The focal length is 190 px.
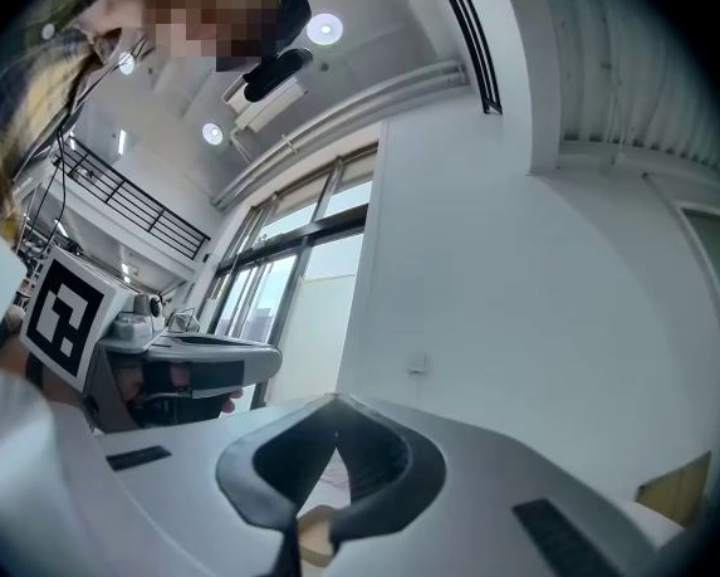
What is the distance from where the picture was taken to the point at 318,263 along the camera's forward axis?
192.8cm

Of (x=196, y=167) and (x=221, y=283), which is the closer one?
(x=221, y=283)

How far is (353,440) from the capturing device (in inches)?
3.26

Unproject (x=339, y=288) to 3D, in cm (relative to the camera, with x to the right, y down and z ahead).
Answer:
(-17.0, 0.0, 161.0)

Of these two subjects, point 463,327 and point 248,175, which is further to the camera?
point 248,175

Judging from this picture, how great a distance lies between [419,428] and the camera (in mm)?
68

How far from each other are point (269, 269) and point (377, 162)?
5.737ft

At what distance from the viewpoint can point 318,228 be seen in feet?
6.53

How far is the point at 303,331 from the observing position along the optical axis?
156.1 cm

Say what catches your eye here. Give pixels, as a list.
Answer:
- tan container (317, 529)

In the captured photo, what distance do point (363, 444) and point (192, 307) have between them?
3844mm

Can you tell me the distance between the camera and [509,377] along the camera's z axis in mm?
590

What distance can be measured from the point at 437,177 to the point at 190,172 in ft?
17.02

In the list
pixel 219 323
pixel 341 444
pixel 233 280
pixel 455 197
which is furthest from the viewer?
pixel 233 280

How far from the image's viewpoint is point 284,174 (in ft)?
10.54

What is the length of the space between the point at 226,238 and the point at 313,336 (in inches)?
128.32

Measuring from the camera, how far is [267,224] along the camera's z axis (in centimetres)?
314.3

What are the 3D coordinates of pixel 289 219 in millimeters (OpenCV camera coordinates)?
(-1074, -1087, 2751)
